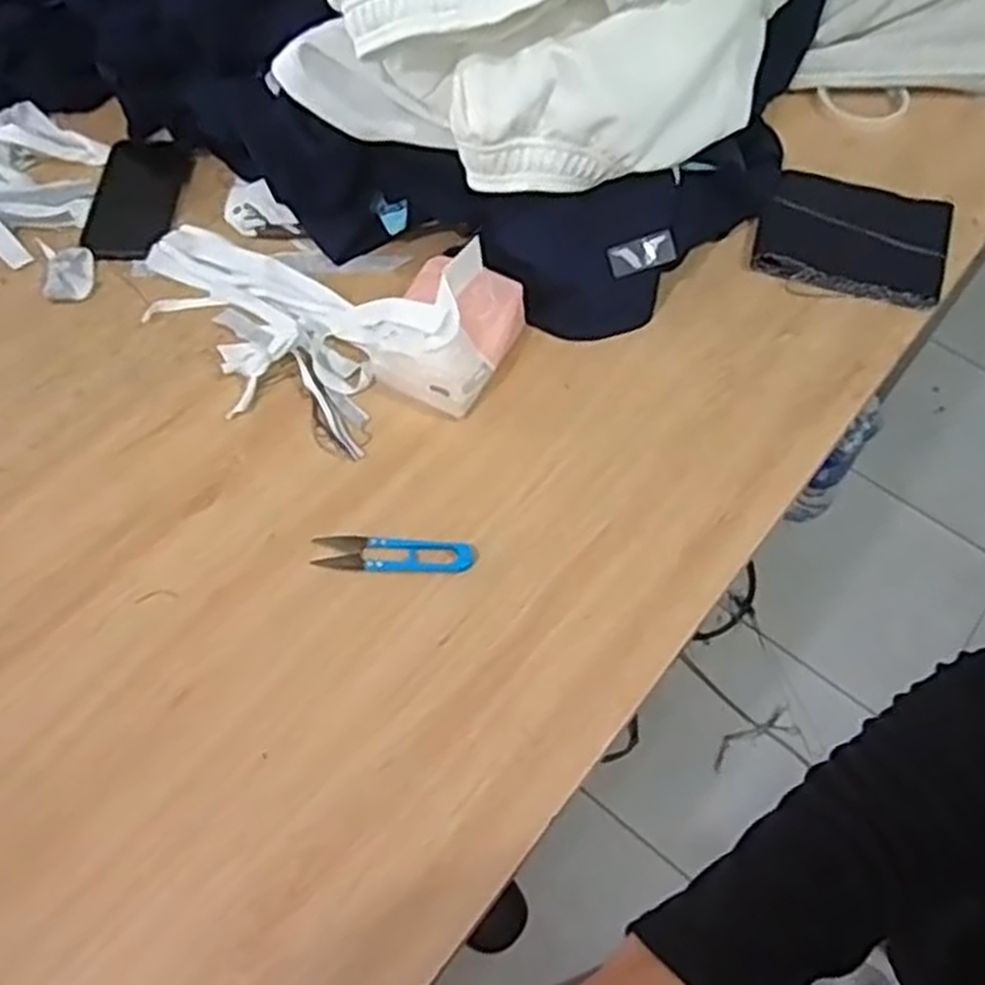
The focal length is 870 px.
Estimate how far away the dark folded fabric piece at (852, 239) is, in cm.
83.6
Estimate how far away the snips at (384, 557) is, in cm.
65.6
